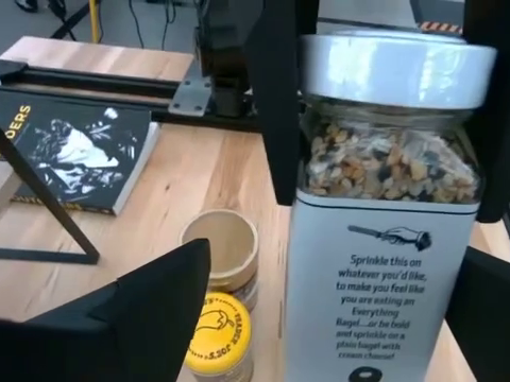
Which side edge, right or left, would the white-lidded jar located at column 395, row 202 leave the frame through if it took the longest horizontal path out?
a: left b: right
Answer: a: left
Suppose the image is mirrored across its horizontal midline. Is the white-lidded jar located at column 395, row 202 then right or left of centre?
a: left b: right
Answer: b: right
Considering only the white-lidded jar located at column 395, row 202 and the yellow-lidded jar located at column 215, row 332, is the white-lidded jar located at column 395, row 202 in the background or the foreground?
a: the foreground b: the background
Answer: a: the foreground
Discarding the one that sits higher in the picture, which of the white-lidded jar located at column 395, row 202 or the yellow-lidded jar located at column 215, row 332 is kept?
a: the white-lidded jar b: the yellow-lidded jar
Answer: b: the yellow-lidded jar
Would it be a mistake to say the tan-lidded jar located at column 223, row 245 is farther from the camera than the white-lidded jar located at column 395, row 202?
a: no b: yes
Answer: a: no
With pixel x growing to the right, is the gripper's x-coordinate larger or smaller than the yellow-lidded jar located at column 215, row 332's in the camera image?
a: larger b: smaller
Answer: a: larger
